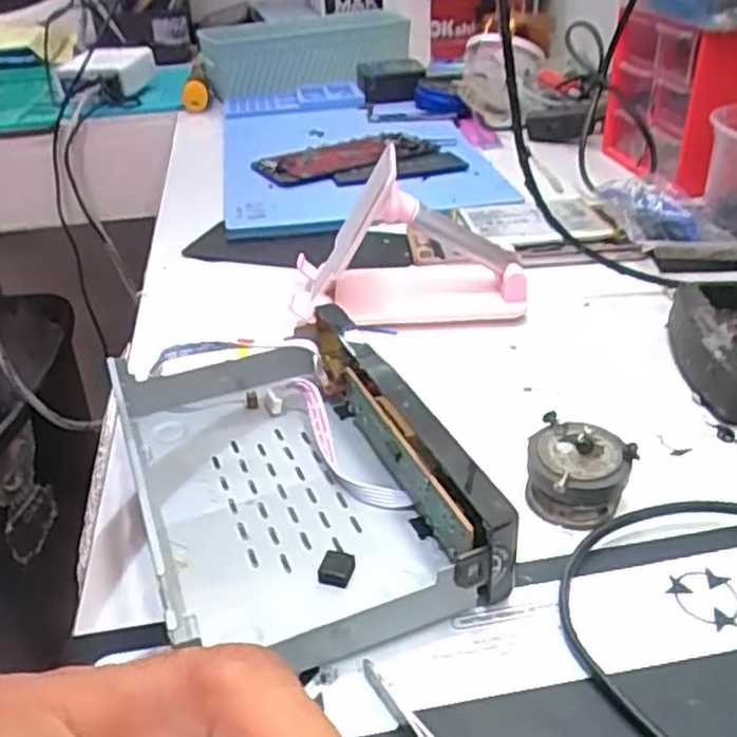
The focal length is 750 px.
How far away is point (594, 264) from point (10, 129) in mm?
734

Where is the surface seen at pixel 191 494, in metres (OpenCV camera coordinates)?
(-0.071, 0.051, 0.302)

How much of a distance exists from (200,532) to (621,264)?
0.324 metres

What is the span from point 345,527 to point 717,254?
336 mm

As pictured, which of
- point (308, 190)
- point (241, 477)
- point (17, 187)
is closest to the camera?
point (241, 477)

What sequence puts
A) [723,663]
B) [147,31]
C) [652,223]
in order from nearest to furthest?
[723,663] → [652,223] → [147,31]

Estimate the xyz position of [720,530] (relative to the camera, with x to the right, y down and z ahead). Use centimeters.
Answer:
(13.2, 6.1, 28.0)

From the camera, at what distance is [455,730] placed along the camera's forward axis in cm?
21.7

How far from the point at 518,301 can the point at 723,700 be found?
0.240 m

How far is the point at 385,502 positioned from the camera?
0.291m

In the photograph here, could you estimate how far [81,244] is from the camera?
0.914m

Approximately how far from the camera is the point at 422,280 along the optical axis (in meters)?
0.455

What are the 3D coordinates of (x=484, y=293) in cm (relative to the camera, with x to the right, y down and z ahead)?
(6.7, -4.3, 43.1)

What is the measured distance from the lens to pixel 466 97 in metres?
0.792

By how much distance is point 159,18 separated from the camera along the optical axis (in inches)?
41.45

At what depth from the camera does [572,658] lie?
0.235m

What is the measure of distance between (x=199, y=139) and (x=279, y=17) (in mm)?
352

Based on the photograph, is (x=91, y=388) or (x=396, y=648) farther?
(x=91, y=388)

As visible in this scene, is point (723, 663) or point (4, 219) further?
point (4, 219)

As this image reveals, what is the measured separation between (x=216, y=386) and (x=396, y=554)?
13.4 centimetres

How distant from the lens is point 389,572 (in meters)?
0.266

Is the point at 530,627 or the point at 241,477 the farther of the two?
the point at 241,477

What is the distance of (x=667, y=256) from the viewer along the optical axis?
47.4 cm
